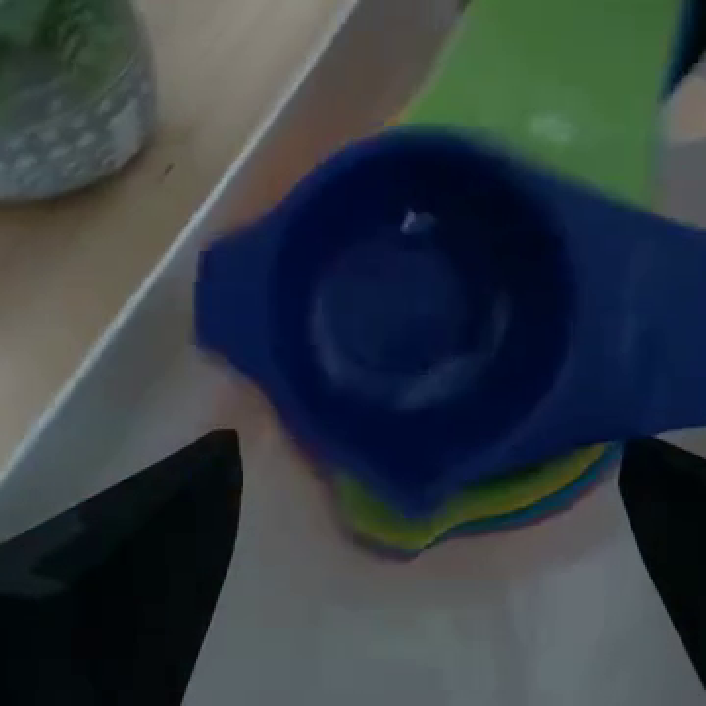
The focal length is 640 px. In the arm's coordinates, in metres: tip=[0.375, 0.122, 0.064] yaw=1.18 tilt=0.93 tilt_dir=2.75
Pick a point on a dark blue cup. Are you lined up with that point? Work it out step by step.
Dark blue cup: at (414, 322)
Spot straight below the gripper: (430, 569)
Error right in the image ≈ -0.005 m
Error up in the image ≈ 0.025 m
Image right, in the arm's axes = (cos(yaw), sin(yaw)) = (cos(1.18), sin(1.18)) = (0.381, 0.925)
Image up, in the arm's axes = (-sin(yaw), cos(yaw)) = (-0.925, 0.381)
Move = error right × image right + error up × image up = -0.005 × (0.381, 0.925) + 0.025 × (-0.925, 0.381) = (-0.025, 0.005) m
Goal = tip + move = (0.375, 0.122) + (-0.025, 0.005) = (0.350, 0.127) m
Length of the move = √((-0.025)² + 0.005²) = 0.025 m
Lined up (within 0.02 m)? 0.025 ≥ 0.02, so no
